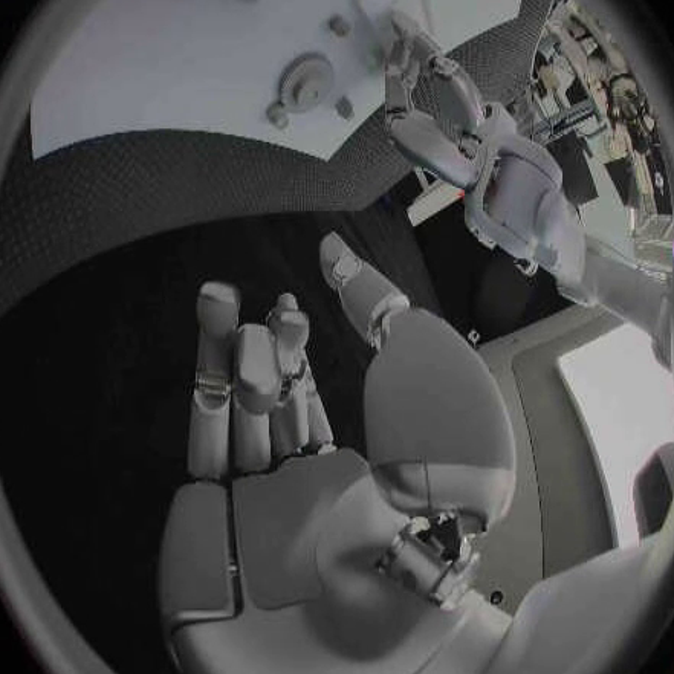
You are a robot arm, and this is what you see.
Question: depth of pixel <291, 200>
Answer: 38.3 centimeters.

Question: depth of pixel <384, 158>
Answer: 41.9 centimeters.

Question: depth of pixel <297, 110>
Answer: 16.7 centimeters.

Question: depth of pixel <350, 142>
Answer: 30.4 centimeters.

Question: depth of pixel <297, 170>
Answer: 30.1 centimeters.

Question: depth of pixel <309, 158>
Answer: 28.7 centimeters.

